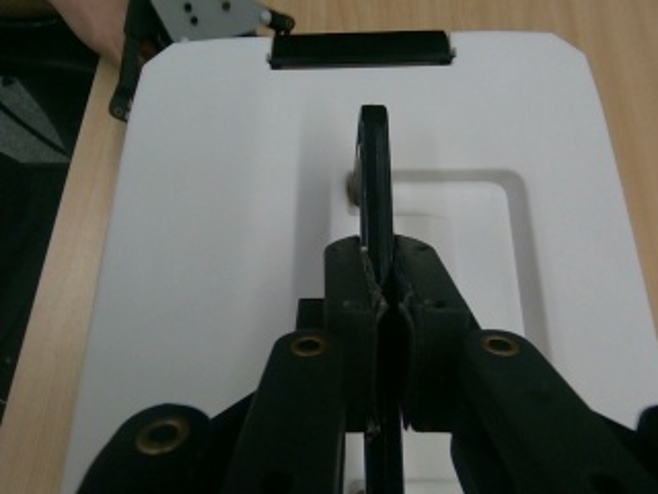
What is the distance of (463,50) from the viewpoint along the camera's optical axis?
0.19 metres

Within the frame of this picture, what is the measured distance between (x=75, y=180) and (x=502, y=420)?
1.201 feet

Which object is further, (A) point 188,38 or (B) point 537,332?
(A) point 188,38

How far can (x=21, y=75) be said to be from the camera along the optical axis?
0.42m

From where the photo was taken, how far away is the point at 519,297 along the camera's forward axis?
0.16 metres

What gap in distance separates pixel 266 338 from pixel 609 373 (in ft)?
0.38

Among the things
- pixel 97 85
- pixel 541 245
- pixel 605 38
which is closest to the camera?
pixel 541 245

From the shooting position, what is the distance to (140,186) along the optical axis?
176 millimetres

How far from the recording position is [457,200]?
176 millimetres

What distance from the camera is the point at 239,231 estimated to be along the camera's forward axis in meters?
0.17

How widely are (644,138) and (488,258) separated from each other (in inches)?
13.06

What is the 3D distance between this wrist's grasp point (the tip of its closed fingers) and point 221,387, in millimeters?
69

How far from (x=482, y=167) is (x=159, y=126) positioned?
0.13 m

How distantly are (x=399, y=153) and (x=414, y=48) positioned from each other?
0.05 m

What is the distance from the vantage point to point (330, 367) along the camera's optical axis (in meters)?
0.07

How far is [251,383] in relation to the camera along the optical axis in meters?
0.15

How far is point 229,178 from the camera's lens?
0.18 metres

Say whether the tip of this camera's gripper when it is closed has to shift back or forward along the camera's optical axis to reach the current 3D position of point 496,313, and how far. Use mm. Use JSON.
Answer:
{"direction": "forward", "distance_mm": 50}

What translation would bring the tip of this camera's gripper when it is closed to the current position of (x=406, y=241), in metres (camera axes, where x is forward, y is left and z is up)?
(-0.003, -0.008, 0.008)

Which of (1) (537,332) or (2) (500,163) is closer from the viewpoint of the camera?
(1) (537,332)

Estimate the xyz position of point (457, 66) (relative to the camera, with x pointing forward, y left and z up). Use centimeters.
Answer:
(18.8, -5.5, 7.7)

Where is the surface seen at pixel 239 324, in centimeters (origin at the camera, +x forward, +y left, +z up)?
(15.6, 3.1, -2.7)

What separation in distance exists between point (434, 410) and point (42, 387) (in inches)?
11.89

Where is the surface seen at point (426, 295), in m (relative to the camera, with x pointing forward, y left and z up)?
(0.081, -0.018, -0.009)

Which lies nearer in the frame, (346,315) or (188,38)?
(346,315)

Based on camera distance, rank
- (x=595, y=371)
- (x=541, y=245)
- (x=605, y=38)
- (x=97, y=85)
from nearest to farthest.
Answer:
(x=595, y=371) → (x=541, y=245) → (x=97, y=85) → (x=605, y=38)

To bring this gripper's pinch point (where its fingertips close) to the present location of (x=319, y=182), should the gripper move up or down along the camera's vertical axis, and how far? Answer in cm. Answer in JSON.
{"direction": "up", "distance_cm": 3.2}
